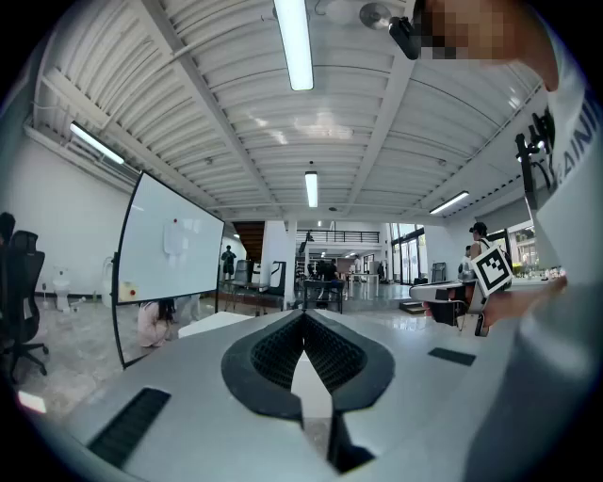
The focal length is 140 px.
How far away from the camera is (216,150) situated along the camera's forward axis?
189.7 centimetres

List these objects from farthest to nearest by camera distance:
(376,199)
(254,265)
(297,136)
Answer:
(254,265), (376,199), (297,136)

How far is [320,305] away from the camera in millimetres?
3684

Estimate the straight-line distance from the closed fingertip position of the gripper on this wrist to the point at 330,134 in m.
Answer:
2.179

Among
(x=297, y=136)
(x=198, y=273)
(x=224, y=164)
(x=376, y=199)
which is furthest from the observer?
(x=376, y=199)

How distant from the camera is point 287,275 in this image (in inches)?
159.23

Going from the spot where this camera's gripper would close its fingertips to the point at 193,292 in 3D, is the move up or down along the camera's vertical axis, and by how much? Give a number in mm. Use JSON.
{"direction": "down", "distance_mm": 484}

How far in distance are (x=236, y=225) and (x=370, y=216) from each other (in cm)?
477.1

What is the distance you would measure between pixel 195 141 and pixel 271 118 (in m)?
1.299

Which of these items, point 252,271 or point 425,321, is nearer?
point 425,321

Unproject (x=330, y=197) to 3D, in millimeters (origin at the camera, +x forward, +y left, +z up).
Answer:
(3479, -708, 1094)

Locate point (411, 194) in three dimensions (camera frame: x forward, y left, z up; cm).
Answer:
(287.1, -263.2, 111.5)

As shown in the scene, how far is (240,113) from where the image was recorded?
52.39 inches

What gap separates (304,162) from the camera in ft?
7.430

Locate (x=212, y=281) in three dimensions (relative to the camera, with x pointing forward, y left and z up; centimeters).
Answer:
(155.9, 110.5, -50.1)

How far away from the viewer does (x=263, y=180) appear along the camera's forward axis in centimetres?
279.5

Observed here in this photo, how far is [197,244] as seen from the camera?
4.276ft

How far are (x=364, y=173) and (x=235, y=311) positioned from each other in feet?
13.674

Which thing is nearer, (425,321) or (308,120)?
(308,120)

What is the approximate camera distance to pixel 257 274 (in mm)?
5018

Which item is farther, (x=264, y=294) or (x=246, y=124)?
(x=264, y=294)

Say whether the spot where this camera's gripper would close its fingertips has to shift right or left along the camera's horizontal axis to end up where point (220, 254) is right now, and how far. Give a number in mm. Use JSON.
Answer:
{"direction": "left", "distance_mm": 1092}

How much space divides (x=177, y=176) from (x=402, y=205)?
18.595 feet

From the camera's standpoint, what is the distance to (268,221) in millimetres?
4714

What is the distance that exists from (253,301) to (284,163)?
12.485ft

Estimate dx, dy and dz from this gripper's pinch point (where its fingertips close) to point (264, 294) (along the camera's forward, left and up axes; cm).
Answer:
(415.5, 120.1, -164.6)

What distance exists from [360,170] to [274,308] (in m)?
4.015
